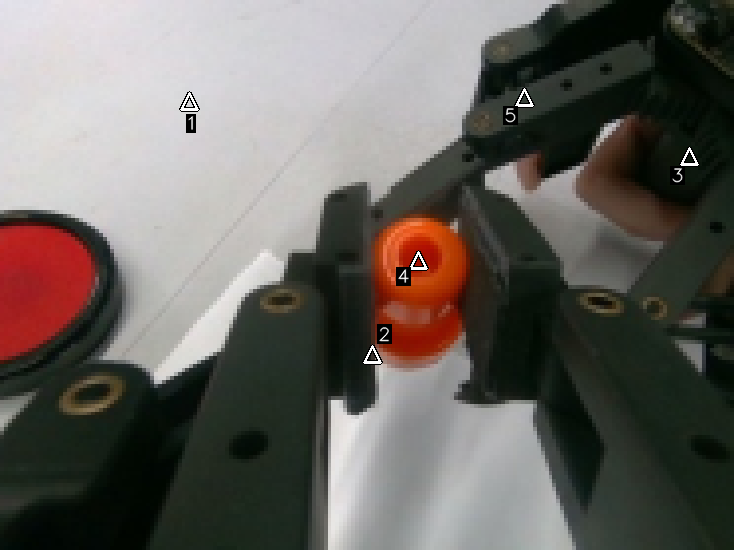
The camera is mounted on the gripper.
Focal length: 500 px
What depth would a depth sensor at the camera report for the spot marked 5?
5.1 inches.
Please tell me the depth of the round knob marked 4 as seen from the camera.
4.1 inches.
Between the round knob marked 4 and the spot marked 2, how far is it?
1.0 inches.
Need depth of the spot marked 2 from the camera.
3.5 inches.
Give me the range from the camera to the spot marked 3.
6.1 inches.
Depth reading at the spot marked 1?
9.8 inches.
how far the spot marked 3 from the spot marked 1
8.6 inches.
